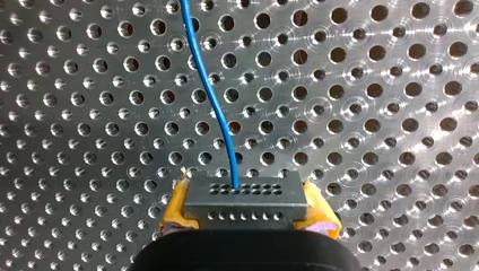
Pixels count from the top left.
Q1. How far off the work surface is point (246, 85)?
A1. 0 mm.

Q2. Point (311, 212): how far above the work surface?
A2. 92 mm.

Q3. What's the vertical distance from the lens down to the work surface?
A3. 198 mm.

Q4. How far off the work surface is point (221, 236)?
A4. 128 mm.

